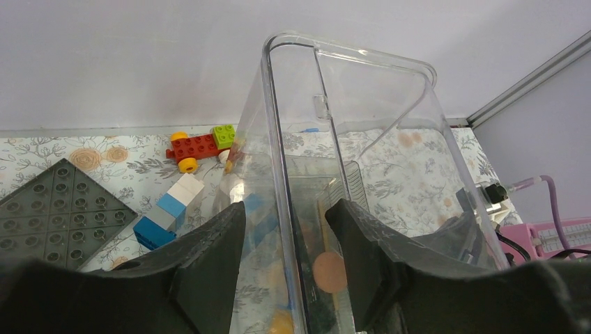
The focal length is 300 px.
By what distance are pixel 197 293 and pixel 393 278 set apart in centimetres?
4.8

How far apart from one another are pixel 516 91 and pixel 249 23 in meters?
0.702

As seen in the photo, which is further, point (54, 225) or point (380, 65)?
point (54, 225)

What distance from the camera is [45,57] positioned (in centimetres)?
33.0

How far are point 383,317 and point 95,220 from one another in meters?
0.420

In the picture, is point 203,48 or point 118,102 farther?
point 118,102

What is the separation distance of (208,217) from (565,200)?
782mm

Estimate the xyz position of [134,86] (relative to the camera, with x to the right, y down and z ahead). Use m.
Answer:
(-0.219, -0.113, 0.400)

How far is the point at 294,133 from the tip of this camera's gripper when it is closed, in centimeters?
4.8

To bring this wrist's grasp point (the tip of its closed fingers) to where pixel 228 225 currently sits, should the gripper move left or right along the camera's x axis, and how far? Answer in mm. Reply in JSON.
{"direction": "left", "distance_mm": 22}

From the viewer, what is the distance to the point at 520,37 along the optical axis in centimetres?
54.9

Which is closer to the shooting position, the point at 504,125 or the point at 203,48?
the point at 203,48

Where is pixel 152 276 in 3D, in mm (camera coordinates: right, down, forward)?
(-27, 20, 55)

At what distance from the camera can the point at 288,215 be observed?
0.471 feet

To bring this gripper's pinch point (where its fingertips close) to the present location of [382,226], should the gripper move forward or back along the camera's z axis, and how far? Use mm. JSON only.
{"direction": "back", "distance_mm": 45}

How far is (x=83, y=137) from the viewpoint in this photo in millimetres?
437

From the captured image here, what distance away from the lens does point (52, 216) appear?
373mm

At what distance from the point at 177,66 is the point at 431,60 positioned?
1.403 ft

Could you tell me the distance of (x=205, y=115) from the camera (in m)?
0.493

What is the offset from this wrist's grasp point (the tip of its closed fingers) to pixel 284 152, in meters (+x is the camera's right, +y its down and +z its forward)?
(-0.005, -0.028, 0.006)

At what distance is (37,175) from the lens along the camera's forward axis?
1.288 feet

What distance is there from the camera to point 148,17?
1.047ft

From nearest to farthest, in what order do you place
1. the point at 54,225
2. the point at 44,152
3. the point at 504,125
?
the point at 54,225 → the point at 44,152 → the point at 504,125

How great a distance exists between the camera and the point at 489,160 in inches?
32.25

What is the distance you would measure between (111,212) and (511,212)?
81.5cm

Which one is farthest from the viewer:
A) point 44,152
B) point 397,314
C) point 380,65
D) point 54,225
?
point 44,152

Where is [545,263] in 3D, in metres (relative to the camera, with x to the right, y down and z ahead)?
(0.028, 0.010, 0.033)
